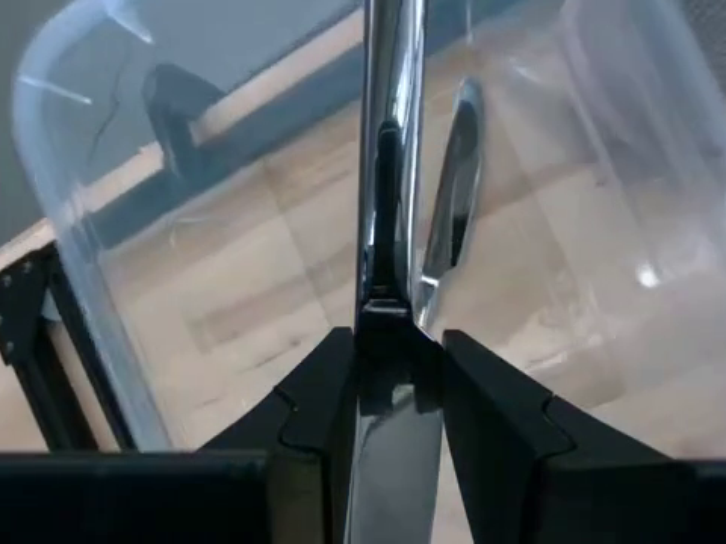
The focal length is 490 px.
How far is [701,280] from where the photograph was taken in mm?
254

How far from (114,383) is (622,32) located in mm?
376

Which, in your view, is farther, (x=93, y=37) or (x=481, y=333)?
(x=481, y=333)

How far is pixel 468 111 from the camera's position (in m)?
0.27

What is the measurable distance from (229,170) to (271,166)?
29 mm

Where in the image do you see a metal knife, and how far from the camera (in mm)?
[386, 212], 95 mm

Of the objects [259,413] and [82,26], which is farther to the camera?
[82,26]

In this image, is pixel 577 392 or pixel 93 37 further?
pixel 577 392

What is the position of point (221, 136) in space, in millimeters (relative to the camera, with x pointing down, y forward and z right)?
(-83, 300, -87)

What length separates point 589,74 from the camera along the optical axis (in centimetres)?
25.7

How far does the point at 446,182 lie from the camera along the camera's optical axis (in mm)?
278

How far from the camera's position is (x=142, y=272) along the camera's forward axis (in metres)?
0.33

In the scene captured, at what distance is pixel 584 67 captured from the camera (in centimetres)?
25.7

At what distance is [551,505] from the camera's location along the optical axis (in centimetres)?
5.8

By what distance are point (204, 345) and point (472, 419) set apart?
0.27 meters

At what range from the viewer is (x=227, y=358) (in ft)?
1.06

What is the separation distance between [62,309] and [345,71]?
251 mm

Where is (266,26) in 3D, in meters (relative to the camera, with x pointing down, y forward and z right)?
(-0.125, 0.248, -0.049)
